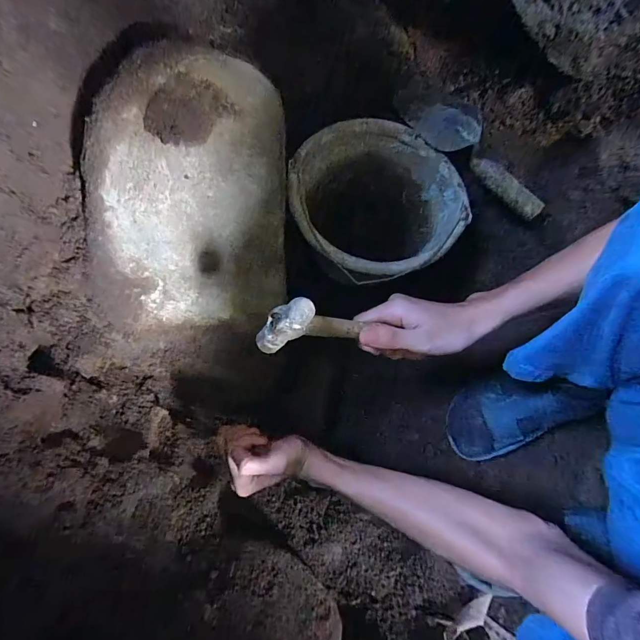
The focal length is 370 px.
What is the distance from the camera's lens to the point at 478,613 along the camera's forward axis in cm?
49.3

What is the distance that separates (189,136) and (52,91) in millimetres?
170

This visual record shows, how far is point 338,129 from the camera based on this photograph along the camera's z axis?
54.8cm

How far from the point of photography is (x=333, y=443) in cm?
58.5

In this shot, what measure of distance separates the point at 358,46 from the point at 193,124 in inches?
12.61

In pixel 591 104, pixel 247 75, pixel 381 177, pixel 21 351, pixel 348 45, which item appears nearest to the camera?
pixel 21 351

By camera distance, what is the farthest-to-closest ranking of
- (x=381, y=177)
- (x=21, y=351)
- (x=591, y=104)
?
(x=381, y=177)
(x=591, y=104)
(x=21, y=351)

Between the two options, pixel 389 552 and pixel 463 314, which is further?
pixel 389 552

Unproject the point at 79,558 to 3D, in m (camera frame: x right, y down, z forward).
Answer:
(-0.223, 0.221, 0.345)

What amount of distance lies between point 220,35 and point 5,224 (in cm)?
36.4

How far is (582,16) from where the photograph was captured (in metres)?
0.379

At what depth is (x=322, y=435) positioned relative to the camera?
582 millimetres

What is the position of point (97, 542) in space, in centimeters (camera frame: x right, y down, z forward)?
(-21.7, 21.7, 36.2)

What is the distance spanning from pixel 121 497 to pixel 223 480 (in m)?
0.124

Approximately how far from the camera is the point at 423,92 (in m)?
0.584

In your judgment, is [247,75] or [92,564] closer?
[92,564]

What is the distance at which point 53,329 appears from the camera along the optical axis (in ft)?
1.411

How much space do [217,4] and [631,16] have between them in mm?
458

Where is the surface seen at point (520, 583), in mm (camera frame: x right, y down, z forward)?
(174, 228, 321)

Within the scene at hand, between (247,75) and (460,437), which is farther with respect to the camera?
(460,437)

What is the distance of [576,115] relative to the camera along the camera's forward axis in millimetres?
499

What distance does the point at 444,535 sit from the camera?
0.365 metres

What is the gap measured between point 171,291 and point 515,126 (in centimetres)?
53.9
